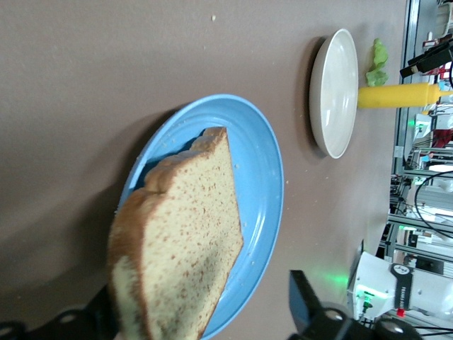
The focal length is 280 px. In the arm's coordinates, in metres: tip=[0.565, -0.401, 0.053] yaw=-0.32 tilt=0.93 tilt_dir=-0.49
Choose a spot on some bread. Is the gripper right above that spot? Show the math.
Bread: pixel (180, 247)
Spot straight below the gripper: (199, 271)
Offset right in the picture ≈ -0.015 m
Offset up in the picture ≈ 0.023 m
Picture right, in the arm's axes = (cos(yaw), sin(yaw)) = (cos(-0.32), sin(-0.32)) = (0.949, -0.315)
Picture up, in the arm's axes = (-sin(yaw), cos(yaw)) = (0.315, 0.949)
Move = offset right × picture right + offset up × picture up = -0.015 × (0.949, -0.315) + 0.023 × (0.315, 0.949) = (-0.007, 0.027) m
New position = tip + move = (0.565, -0.401) + (-0.007, 0.027) = (0.558, -0.374) m
Distance to move = √((-0.007)² + 0.027²) = 0.028 m
Lined up (within 0.02 m)? 0.028 ≥ 0.02, so no
